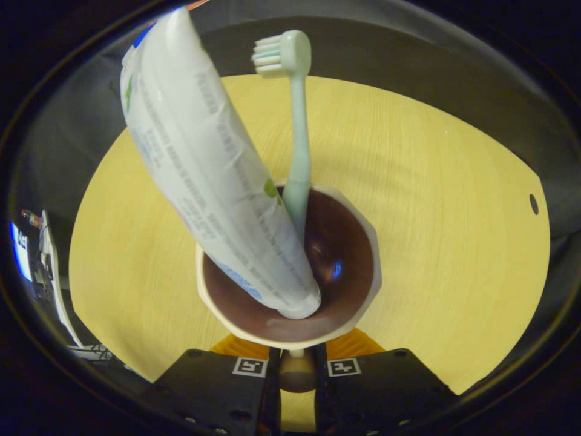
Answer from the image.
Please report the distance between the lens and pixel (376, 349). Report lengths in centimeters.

6.7

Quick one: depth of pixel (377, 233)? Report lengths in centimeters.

17.5

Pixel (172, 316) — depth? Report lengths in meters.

0.167

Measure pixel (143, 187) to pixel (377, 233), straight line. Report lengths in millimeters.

306

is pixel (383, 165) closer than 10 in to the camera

yes

